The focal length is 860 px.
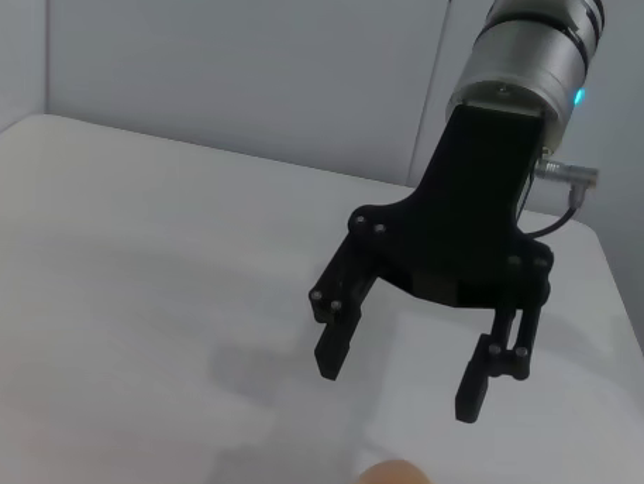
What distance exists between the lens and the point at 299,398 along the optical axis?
0.528 metres

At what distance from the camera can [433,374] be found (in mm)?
579

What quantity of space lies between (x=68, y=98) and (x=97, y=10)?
0.098 meters

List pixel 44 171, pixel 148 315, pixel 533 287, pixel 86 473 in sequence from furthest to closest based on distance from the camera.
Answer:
pixel 44 171 → pixel 148 315 → pixel 86 473 → pixel 533 287

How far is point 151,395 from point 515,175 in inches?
9.80

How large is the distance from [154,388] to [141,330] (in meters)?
0.064

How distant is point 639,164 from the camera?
84.9cm

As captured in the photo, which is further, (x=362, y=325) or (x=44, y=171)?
(x=44, y=171)

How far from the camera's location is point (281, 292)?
0.641m

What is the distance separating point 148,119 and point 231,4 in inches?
5.80

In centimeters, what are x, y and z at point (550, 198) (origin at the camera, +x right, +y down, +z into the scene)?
(22.8, -4.3, 88.0)

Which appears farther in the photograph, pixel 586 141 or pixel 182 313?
pixel 586 141

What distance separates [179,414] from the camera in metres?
0.494

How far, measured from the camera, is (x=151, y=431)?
476 mm

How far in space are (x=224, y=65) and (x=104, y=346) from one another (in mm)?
397

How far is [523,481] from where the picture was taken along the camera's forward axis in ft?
1.632

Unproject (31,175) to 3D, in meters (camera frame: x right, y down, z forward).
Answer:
(-0.254, -0.058, 0.747)

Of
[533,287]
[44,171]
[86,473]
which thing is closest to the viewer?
[533,287]

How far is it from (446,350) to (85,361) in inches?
9.84

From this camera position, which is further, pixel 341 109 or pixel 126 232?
pixel 341 109

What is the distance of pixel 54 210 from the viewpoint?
696mm

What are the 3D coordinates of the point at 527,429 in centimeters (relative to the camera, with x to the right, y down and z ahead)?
(12.9, 11.8, 54.5)

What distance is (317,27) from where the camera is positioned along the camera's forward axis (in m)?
0.827
